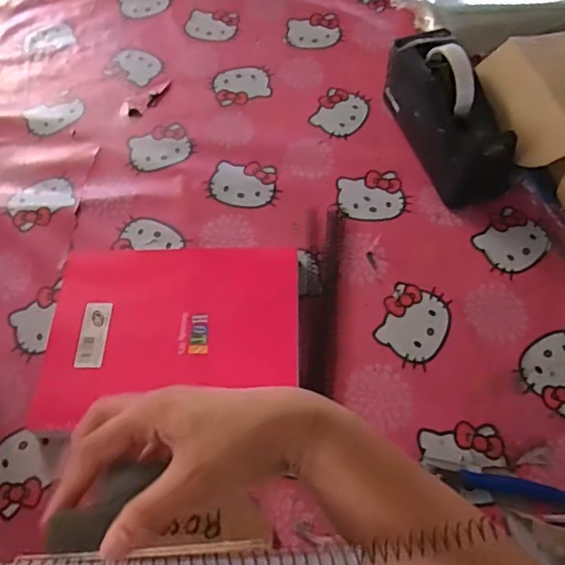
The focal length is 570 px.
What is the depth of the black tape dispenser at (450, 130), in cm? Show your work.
Opposite edges: (401, 38), (495, 198)
Real span ≈ 22.2 cm
Span in the image = √((495 − 401)² + (198 − 38)²) = 186 px
Distance = focal length × real span / span in the image = 570 × 22.2 / 186 = 68.0 cm
